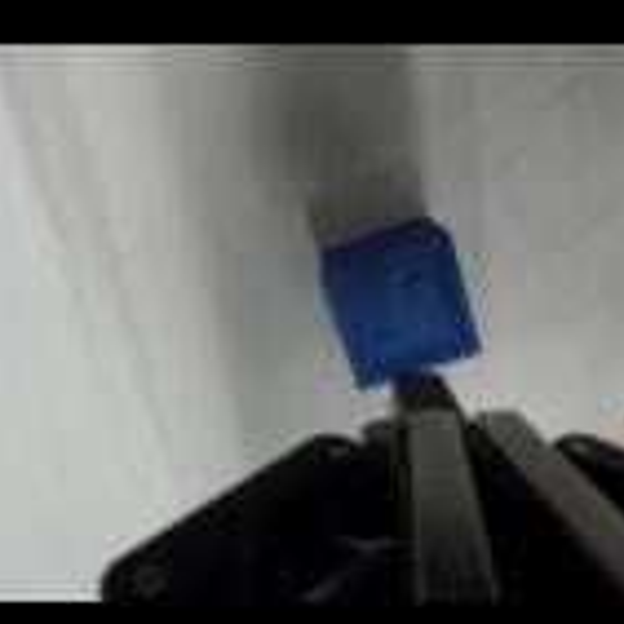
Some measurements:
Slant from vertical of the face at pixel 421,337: 87°
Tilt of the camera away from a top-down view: 15°
